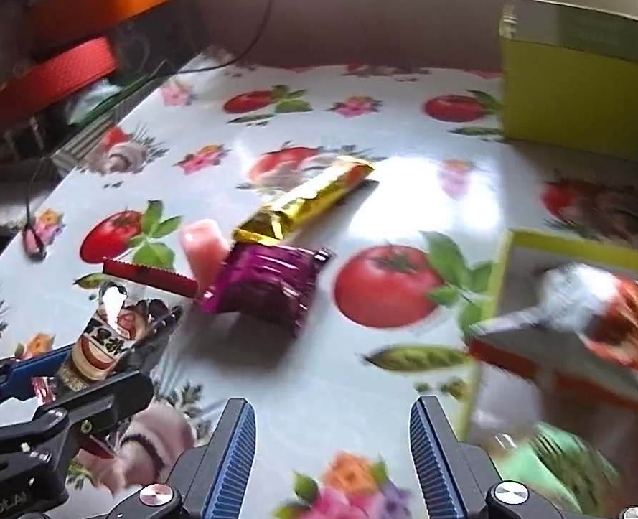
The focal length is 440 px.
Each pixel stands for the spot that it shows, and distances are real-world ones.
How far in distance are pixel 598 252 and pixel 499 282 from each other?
2.47 inches

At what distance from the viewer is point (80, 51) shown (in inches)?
19.41

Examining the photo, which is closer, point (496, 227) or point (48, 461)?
point (48, 461)

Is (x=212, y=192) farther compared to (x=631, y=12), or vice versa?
(x=631, y=12)

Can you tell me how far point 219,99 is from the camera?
1.778 feet

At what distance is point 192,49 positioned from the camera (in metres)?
0.725

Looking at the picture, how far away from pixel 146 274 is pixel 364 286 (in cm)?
12.7

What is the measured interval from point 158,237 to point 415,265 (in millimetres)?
204

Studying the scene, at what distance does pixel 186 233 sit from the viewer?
0.877 ft

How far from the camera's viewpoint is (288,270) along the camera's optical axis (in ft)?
0.801

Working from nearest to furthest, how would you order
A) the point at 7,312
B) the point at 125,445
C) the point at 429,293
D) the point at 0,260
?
the point at 125,445 < the point at 429,293 < the point at 7,312 < the point at 0,260

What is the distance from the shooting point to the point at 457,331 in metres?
0.229

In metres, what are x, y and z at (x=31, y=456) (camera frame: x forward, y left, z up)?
(0.109, 0.093, -0.061)

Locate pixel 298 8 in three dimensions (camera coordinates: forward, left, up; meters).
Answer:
(0.629, 0.034, 0.404)

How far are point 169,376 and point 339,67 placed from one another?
468mm

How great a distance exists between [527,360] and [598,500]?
64 mm

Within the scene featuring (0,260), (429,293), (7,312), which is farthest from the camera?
(0,260)

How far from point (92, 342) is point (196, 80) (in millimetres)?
466

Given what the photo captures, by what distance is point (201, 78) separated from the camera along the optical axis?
0.557 meters

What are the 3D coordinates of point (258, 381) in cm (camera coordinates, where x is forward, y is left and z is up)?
(22.8, 3.3, -6.5)

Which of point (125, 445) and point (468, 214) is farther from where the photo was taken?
point (468, 214)

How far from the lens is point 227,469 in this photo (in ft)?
0.281

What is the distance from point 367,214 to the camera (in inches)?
12.39
